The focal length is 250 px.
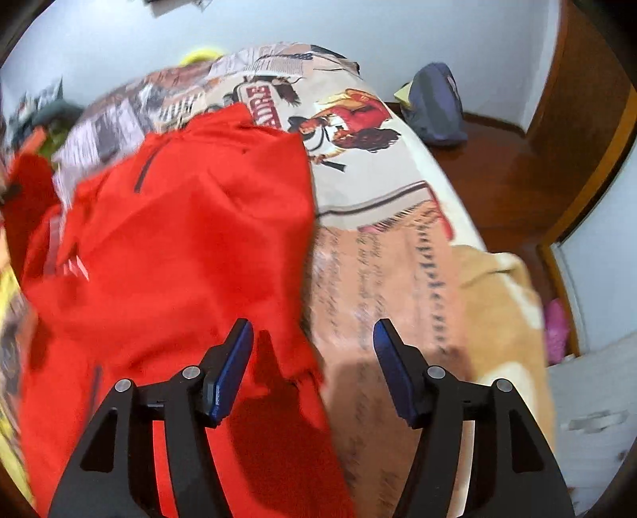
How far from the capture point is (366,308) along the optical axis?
0.530 feet

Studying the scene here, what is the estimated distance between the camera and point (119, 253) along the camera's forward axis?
18.2 cm

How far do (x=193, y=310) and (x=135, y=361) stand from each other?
0.07 metres

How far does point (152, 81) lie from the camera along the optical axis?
0.39 meters

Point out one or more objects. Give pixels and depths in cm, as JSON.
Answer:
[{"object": "bed cover", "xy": [389, 259], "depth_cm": 17.8}, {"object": "dark blue bag", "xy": [433, 107], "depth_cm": 90.1}]

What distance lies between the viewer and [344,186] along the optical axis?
0.803 ft

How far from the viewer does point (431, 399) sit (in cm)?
6.3

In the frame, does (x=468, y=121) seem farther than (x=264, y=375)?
Yes

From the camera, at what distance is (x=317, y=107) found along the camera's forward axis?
1.063 feet

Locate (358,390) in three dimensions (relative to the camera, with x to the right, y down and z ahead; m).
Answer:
(0.030, 0.078, 0.134)

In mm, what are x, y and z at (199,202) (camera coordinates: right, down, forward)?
(-95, -53, 191)

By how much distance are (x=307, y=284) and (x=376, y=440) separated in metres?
0.12

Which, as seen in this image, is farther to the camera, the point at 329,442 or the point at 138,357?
the point at 138,357

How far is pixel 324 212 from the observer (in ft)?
0.71

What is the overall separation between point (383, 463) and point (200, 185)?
25.6 centimetres

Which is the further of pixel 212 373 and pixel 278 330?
pixel 278 330

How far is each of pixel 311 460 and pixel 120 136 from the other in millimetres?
608

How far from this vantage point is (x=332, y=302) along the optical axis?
170mm
